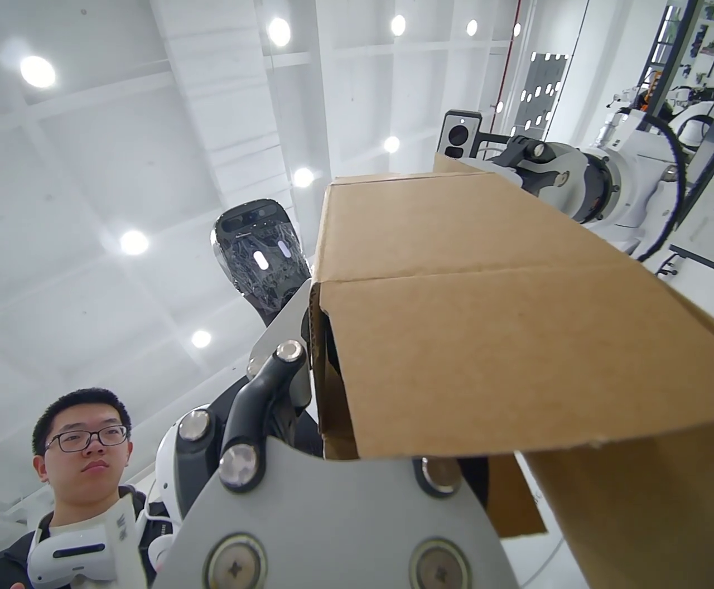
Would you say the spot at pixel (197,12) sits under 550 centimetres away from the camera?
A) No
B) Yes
B) Yes
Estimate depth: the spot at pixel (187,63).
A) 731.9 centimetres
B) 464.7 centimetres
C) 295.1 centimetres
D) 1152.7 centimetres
C) 295.1 centimetres
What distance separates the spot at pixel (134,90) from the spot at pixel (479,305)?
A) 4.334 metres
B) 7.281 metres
A) 4.334 metres
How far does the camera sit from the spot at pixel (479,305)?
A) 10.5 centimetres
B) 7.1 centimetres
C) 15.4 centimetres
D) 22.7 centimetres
B) 7.1 centimetres
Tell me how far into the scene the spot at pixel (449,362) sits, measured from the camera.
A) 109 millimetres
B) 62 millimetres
B) 62 millimetres
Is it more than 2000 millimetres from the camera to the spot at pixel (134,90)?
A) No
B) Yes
B) Yes
